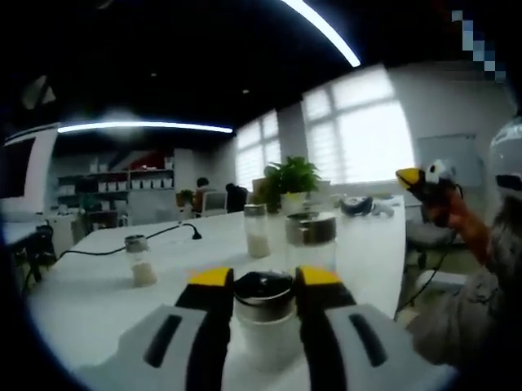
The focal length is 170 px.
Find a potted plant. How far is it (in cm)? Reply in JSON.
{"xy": [290, 179], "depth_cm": 105.0}
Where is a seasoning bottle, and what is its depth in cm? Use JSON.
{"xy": [256, 230], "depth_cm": 38.2}
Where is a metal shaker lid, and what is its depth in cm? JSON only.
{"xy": [308, 228], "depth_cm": 15.1}
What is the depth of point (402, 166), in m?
1.687
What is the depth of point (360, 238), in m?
0.418
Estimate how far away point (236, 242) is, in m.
0.523
